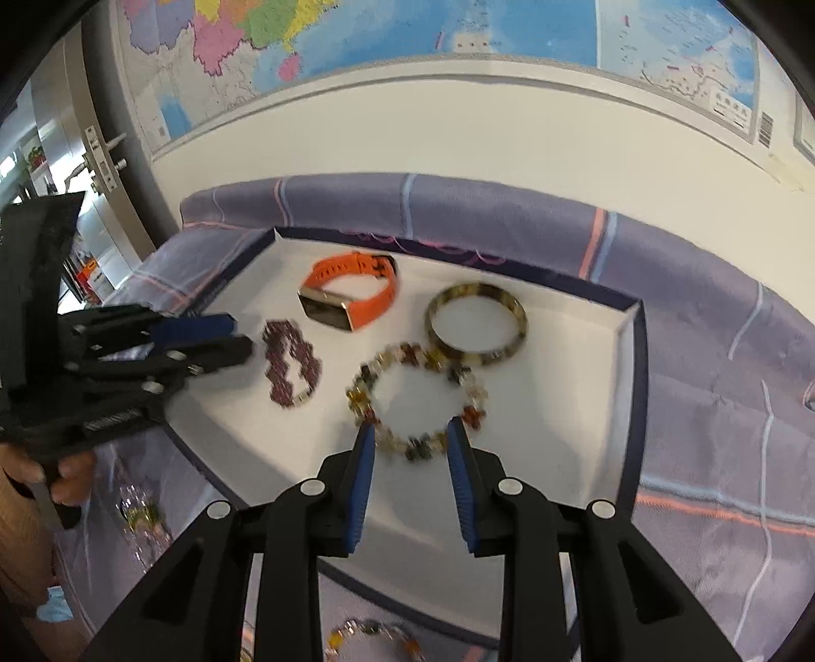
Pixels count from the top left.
Determine the physical width of the orange watch at (337,311). (in metres) Answer: 0.064
The orange watch at (337,311) is how far from the camera? (in metres) Answer: 0.184
